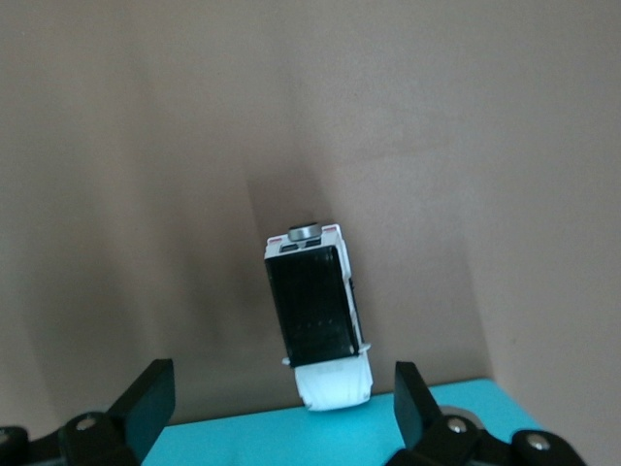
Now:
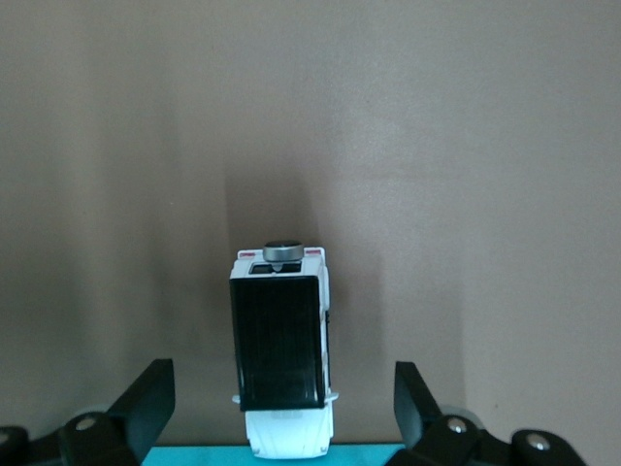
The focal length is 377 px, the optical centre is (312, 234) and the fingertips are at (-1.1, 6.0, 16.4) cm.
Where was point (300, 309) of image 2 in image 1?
[325, 275]
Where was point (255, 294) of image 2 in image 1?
[287, 269]
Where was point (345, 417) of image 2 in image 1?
[382, 369]
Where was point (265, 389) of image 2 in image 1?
[308, 347]
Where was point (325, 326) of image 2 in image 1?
[350, 288]
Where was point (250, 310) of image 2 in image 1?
[285, 282]
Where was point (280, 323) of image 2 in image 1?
[312, 289]
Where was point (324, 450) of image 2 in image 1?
[367, 396]
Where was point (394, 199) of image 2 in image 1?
[392, 173]
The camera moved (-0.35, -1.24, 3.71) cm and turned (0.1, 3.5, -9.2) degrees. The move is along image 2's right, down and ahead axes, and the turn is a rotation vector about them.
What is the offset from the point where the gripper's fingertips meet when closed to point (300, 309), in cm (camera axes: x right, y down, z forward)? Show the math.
Same point in image 1: (325, 275)
Lens distortion: small
With the camera's turn undone = (325, 275) rotated by (-0.1, -3.5, 9.2) degrees = (295, 275)
Disparity in y = 275 - 309 = -34 px
Pixels from centre = 275 - 234 = 41 px
Depth = (focal length * move down - pixels from centre * move ahead) / disparity = (377 * (-1.24) - 41 * 3.71) / (-34) = (-467.48 - 152.11) / (-34) = -619.59 / (-34) = 18.2 cm
Right of the camera = (x - centre x) * depth / focal length = (300 - 312) * 18.2 / 377 = -0.6 cm
Down from the camera = (y - centre y) * depth / focal length = (309 - 234) * 18.2 / 377 = 3.6 cm
From the fingertips = (right, down, depth) - fingertips = (-0.6, 3.6, 18.2) - (-1.1, 6.0, 16.4) = (0.5, -2.4, 1.8) cm
Between the fingers? no
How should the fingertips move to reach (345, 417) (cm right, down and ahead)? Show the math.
Same point in image 1: (382, 369)
Lens distortion: small
With the camera's turn undone = (382, 369) rotated by (-0.1, -3.5, 9.2) degrees = (336, 376)
Disparity in y = 376 - 417 = -41 px
Pixels from centre = 376 - 234 = 142 px
Depth = (focal length * move down - pixels from centre * move ahead) / disparity = (377 * (-1.24) - 142 * 3.71) / (-41) = (-467.48 - 526.82) / (-41) = -994.3 / (-41) = 24.3 cm
Right of the camera ~ 2.1 cm
Down from the camera ~ 11.9 cm
From the fingertips = (right, down, depth) - fingertips = (2.1, 11.9, 24.3) - (-1.1, 6.0, 16.4) = (3.2, 5.9, 7.9) cm
Between the fingers? no
